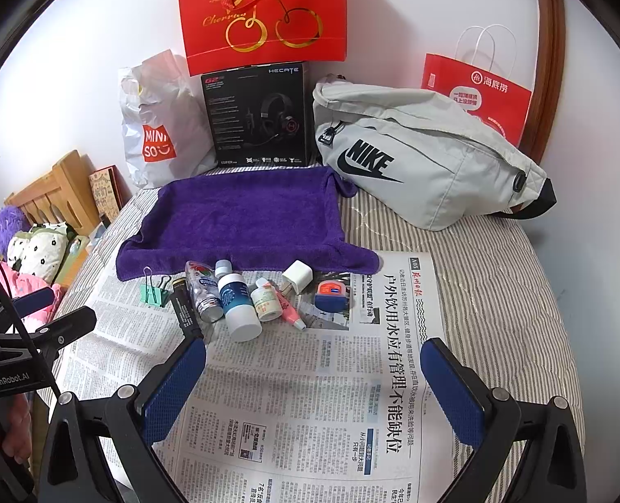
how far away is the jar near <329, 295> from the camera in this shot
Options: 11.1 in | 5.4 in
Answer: 11.1 in
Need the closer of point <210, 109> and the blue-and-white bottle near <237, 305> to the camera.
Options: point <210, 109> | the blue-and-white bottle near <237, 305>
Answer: the blue-and-white bottle near <237, 305>
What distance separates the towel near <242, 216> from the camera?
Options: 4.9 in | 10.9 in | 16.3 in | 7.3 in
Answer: 16.3 in
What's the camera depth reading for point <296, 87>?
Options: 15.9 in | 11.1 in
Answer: 15.9 in
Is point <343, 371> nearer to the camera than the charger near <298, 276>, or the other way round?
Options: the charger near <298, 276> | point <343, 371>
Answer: point <343, 371>
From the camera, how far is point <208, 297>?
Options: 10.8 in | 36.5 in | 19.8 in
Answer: 10.8 in
